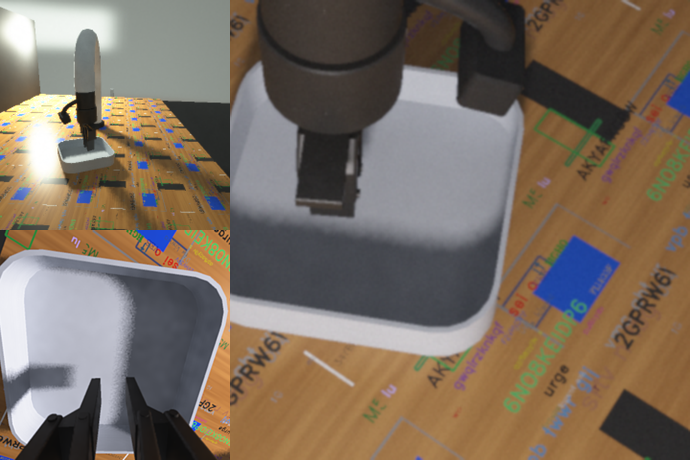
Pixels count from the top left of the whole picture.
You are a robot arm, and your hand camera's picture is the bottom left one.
| Distance (the tray at 103,337, point 151,387) | 0.08 m |
| depth to point 125,246 | 0.12 m |
| the tray at 103,337 z distance from camera | 0.13 m |
| point 121,373 range from camera | 0.15 m |
| point 188,326 → point 81,344 length | 0.10 m |
| point 188,326 depth from viewpoint | 0.14 m |
